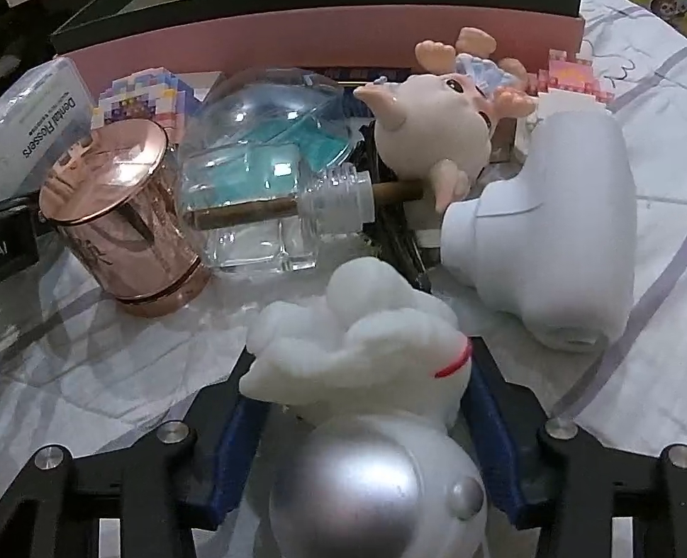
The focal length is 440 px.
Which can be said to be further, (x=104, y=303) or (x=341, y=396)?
(x=104, y=303)

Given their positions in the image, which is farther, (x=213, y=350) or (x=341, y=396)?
(x=213, y=350)

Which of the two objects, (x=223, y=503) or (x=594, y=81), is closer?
(x=223, y=503)

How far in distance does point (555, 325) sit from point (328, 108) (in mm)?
121

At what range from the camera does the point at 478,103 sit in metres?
0.13

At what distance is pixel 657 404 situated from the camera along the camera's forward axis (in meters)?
0.10

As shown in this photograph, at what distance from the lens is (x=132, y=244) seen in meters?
0.11

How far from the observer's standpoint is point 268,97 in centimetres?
16.8

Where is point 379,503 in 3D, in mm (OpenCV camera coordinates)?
(6, 40, 70)

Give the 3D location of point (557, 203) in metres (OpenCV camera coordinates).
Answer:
(0.050, -0.017, 0.092)

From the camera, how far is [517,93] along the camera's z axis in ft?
0.42

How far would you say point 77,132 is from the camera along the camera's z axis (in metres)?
0.16

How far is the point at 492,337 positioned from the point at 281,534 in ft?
0.26

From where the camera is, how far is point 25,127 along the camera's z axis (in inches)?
5.29

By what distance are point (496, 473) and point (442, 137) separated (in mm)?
94

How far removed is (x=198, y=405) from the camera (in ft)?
0.29

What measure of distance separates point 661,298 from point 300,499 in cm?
12.4

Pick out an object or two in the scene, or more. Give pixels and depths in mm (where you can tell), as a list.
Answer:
- clear dome (265,137)
- glass bottle (300,222)
- silver helmet (371,498): 71 mm
- pink box (315,37): 173 mm
- pig doll (442,137): 124 mm
- rose-gold cup (123,215): 106 mm
